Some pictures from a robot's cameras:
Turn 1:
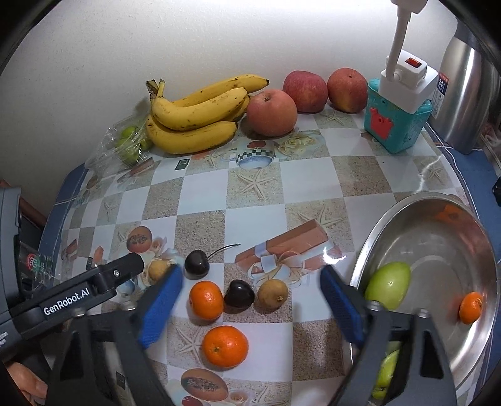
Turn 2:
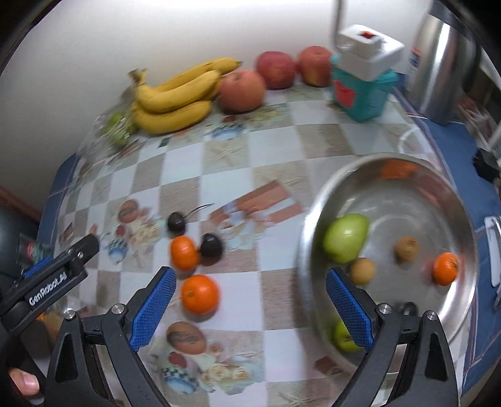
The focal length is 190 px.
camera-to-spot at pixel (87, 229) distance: 274 millimetres
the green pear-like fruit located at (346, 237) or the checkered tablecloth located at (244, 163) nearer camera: The green pear-like fruit
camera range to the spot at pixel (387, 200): 179 millimetres
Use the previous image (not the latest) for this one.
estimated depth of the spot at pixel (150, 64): 259 millimetres
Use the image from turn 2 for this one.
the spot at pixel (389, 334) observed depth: 49 millimetres
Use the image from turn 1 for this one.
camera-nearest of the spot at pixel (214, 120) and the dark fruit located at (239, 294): The dark fruit located at (239, 294)
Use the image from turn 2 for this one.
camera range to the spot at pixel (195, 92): 250 millimetres
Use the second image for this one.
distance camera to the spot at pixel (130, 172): 287 millimetres
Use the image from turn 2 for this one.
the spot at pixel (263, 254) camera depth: 194 millimetres
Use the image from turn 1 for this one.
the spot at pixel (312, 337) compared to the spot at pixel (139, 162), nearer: The spot at pixel (312, 337)
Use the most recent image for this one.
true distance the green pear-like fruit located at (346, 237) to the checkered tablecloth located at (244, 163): 152 millimetres
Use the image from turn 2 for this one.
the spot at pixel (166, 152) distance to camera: 278 millimetres
